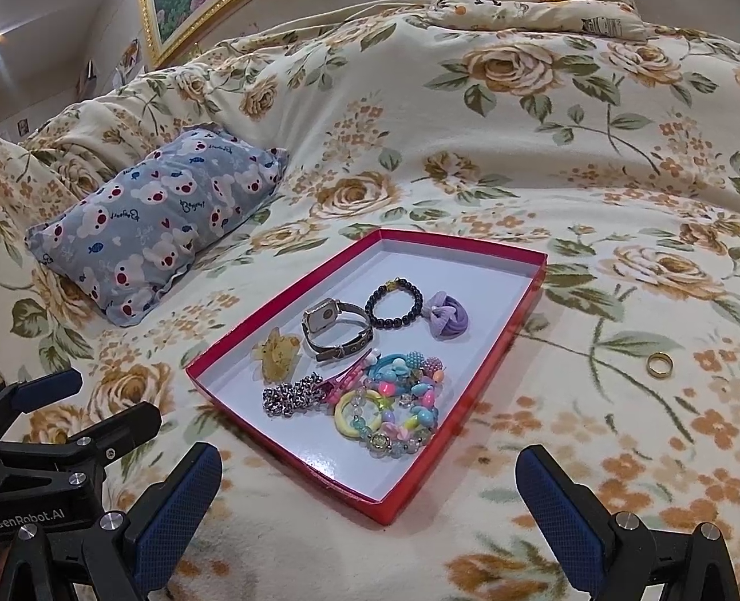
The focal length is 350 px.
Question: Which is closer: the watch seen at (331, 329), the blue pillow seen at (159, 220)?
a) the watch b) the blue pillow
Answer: a)

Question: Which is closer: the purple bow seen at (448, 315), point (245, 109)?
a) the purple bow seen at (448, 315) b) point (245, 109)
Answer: a)

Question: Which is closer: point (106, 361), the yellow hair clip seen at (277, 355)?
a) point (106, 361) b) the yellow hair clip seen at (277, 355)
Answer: b)

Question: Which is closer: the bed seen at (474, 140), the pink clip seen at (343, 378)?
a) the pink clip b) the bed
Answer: a)

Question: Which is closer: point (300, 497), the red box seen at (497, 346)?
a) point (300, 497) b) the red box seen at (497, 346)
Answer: a)

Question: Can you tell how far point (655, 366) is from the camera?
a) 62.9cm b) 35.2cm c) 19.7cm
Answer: c)

